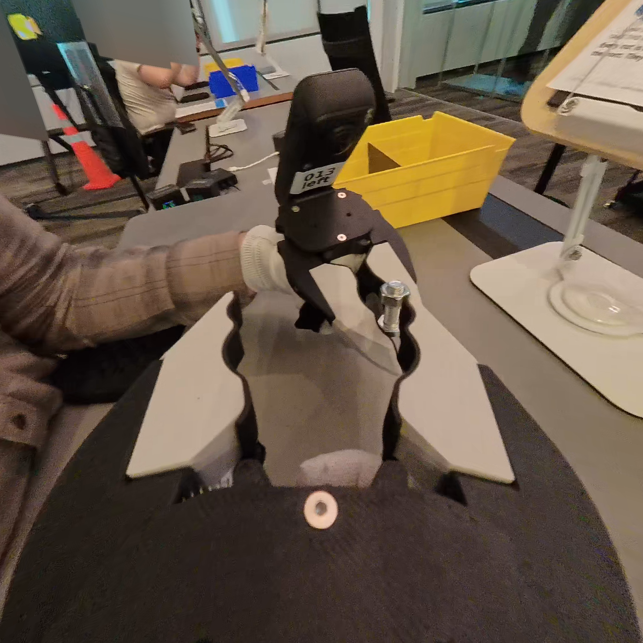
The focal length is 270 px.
Q1. Judge whether the spot at pixel 369,132 lies more than 110 centimeters away from the camera. Yes or no?
A1. No

Q2. Estimate the distance between the camera and the spot at pixel 234,143. Give it in centimeters. Digits only.
A2. 112.1

Q3. What's the distance to the spot at pixel 191,247 from the camera position, in centimeters? Digits only.
A3. 30.9

Q4. How far is the spot at pixel 369,132 from the spot at pixel 415,75, in centimeters? Digits only.
A4. 531.4

Q5. What's the range from the camera to the spot at pixel 415,75, in centimeters? Digits only.
A5. 428.7

Q6. Which object lies further away from the lens, the spot at pixel 608,35 or the spot at pixel 134,436?
A6. spot at pixel 608,35

